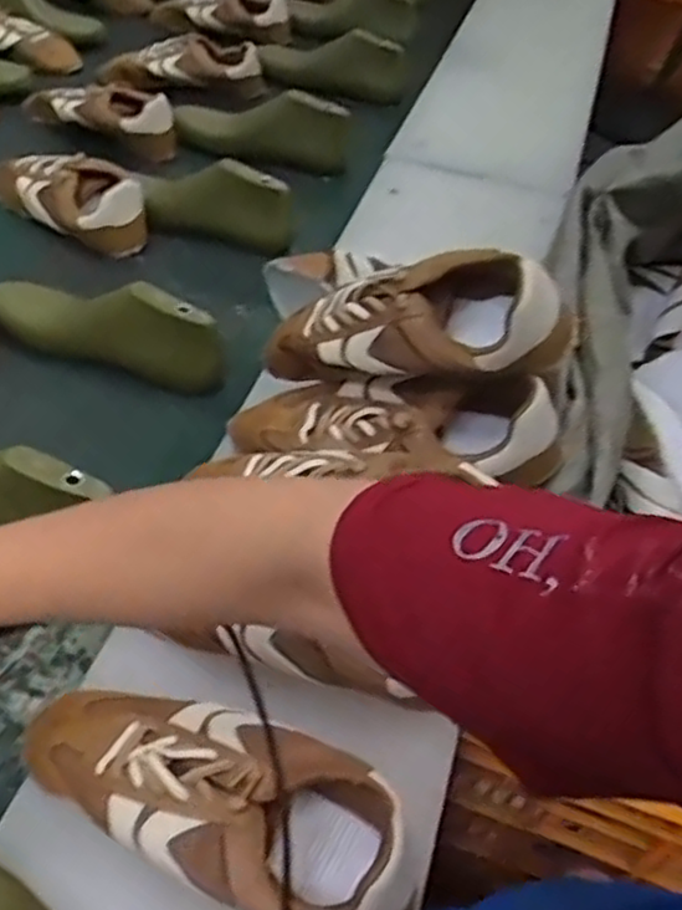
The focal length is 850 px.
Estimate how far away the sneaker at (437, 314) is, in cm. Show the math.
Opposite edges: (269, 339), (574, 337)
True span across the line of sight ≈ 22.2 cm
Apparent span = √((574 - 269)² + (339 - 337)²) = 305 px
Distance = focal length · true span / apparent span = 850 · 22.2 / 305 = 61.9 cm
